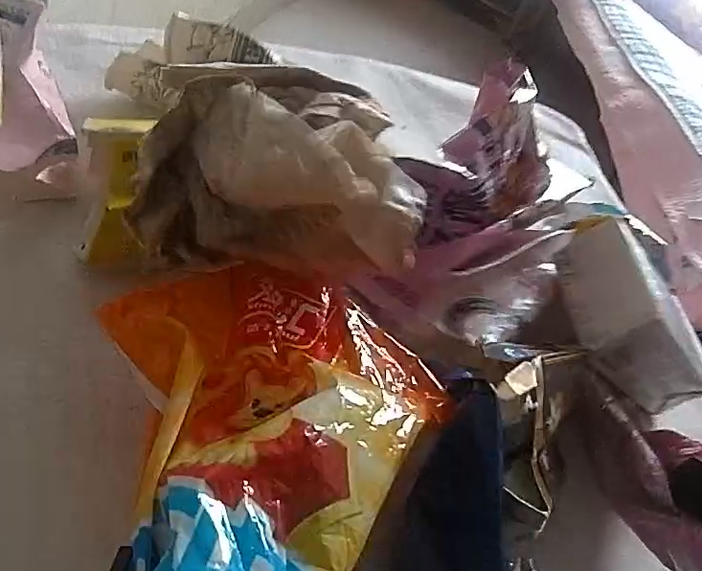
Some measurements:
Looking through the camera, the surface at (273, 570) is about 0.086 meters away.
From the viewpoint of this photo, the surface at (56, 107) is 0.200 meters away.
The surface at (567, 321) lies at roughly 0.230 meters from the camera.
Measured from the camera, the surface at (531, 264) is 0.236 meters away.
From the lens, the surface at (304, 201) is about 0.139 meters away.
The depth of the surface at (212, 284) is 0.149 meters.
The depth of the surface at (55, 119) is 0.196 meters.
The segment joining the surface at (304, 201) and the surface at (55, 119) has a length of 0.121 meters.
